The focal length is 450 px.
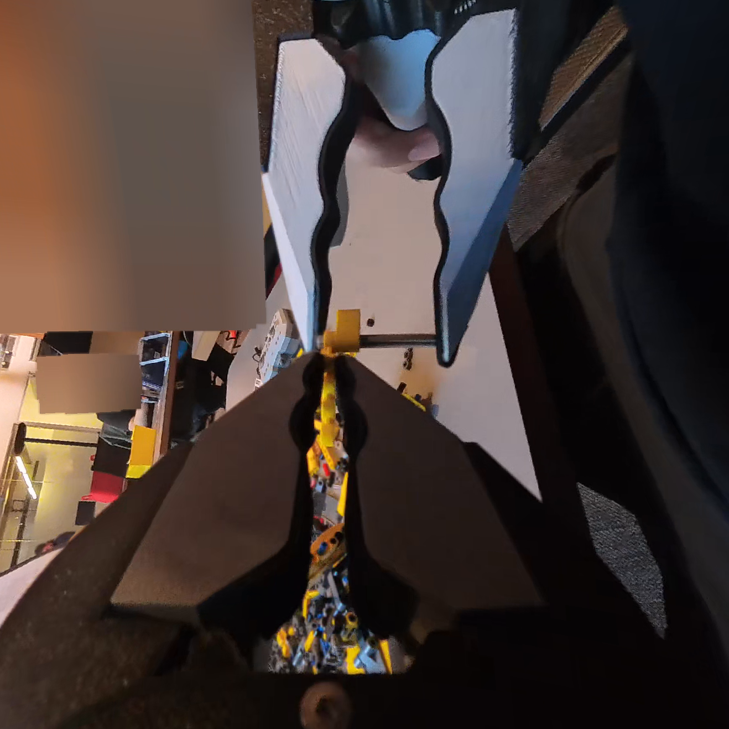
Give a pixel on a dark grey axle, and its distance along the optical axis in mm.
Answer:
(398, 340), 155 mm

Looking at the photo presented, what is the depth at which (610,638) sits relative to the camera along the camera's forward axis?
0.060 metres

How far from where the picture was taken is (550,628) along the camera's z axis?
61 millimetres

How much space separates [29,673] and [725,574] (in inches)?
11.53

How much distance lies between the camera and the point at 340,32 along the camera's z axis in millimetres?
152

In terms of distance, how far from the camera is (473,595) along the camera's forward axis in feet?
0.211

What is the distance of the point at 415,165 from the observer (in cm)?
21.9

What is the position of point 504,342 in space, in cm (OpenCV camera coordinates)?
(8.3, -1.2, 28.0)

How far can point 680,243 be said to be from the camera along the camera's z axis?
16.5cm

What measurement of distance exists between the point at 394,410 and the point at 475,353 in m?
0.206

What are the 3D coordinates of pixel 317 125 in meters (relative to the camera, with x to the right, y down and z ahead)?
(-0.016, -0.077, 0.152)

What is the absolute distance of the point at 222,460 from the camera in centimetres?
8.7

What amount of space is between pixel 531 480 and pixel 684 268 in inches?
4.87

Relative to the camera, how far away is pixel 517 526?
0.077m
